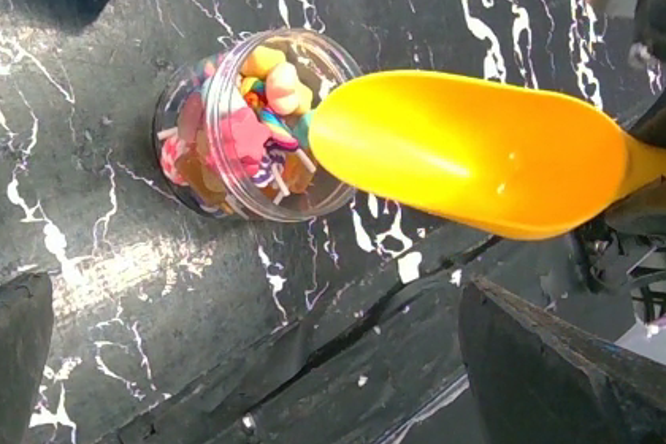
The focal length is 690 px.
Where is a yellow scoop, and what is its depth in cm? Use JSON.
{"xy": [501, 156], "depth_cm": 28.5}
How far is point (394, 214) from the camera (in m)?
0.41
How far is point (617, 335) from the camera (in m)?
0.54
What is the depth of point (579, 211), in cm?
25.5
